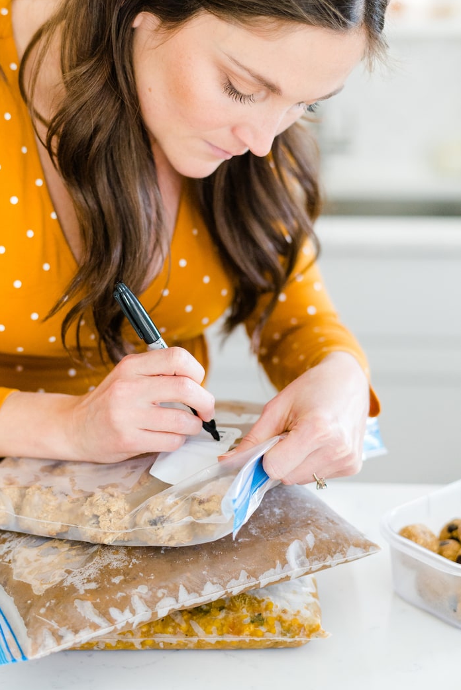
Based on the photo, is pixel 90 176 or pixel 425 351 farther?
pixel 425 351

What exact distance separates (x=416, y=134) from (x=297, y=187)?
4.86 ft

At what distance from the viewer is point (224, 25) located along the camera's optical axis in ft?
2.23

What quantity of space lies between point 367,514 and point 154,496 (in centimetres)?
33

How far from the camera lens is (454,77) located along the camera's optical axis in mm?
2320

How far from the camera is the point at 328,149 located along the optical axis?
2390 millimetres

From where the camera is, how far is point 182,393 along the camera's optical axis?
69 cm

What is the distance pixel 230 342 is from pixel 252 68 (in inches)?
64.4

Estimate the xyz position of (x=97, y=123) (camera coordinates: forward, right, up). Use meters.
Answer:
(0.82, -0.15, 0.25)

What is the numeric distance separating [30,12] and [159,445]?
553 millimetres

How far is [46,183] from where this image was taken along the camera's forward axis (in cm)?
88

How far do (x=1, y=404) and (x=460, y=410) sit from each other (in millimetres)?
1823

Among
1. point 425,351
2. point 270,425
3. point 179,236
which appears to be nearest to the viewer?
point 270,425

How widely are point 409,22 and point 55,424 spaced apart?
77.5 inches

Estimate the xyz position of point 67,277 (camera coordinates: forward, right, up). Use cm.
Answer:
(90, -20, 8)

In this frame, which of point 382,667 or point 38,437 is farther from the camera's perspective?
point 38,437

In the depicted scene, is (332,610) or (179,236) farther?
(179,236)

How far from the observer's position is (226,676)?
62 cm

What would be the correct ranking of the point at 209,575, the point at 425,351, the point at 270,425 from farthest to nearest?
the point at 425,351
the point at 270,425
the point at 209,575

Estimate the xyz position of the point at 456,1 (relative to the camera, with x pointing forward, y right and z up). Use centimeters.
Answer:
(228, 71, 108)

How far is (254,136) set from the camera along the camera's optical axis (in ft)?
2.48

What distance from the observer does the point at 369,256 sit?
2.18 metres

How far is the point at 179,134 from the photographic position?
800mm
